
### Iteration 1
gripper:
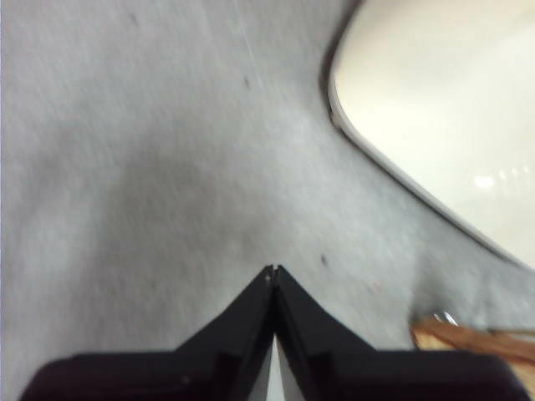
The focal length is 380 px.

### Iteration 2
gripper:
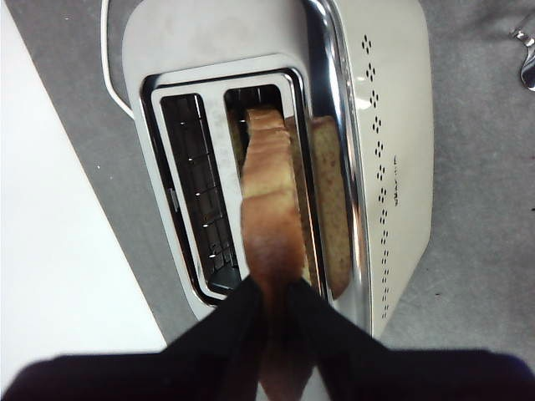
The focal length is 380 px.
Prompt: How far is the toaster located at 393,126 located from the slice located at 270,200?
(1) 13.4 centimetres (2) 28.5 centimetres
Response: (1)

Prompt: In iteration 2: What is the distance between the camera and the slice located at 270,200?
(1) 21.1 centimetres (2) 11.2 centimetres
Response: (2)

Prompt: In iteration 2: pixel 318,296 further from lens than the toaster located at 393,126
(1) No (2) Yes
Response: (1)

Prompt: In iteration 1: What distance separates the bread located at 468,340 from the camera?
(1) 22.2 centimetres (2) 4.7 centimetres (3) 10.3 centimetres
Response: (1)

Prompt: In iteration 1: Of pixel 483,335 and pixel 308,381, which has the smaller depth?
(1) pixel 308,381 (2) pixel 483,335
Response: (1)

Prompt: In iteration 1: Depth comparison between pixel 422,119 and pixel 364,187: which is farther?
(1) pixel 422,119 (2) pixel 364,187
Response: (2)

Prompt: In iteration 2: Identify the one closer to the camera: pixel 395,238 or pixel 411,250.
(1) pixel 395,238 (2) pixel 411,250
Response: (1)

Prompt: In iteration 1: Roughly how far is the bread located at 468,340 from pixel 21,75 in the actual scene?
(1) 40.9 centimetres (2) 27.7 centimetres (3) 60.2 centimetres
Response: (2)

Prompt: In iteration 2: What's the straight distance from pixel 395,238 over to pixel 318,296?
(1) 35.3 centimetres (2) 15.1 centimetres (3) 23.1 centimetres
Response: (2)

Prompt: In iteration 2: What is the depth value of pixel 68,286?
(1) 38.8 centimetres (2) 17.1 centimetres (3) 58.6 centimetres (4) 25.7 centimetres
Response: (3)

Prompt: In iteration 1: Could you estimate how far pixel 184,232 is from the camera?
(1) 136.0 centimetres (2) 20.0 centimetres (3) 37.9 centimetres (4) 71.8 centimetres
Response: (2)

